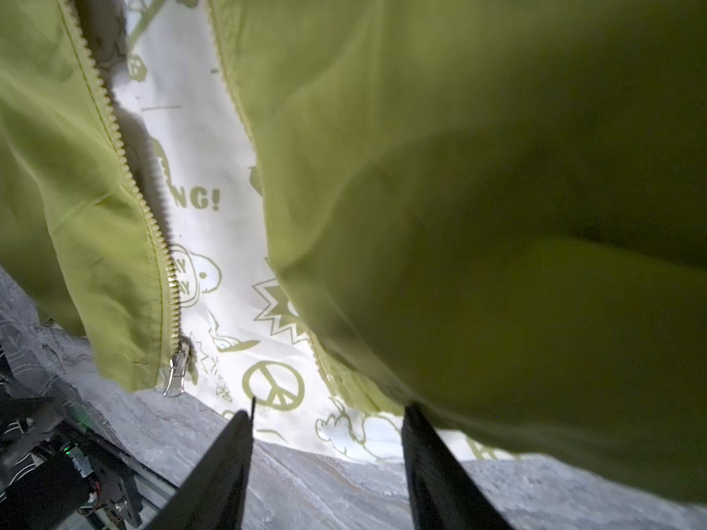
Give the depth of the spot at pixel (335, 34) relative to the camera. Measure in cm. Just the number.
7.7
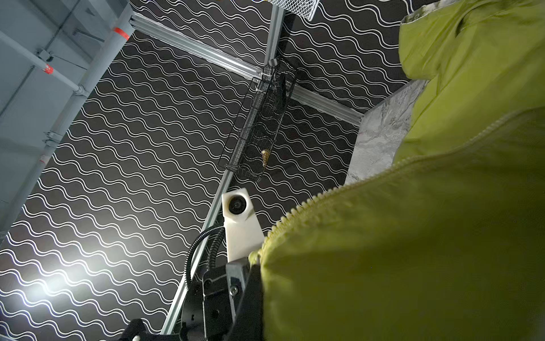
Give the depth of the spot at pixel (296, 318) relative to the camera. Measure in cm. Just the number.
7.1
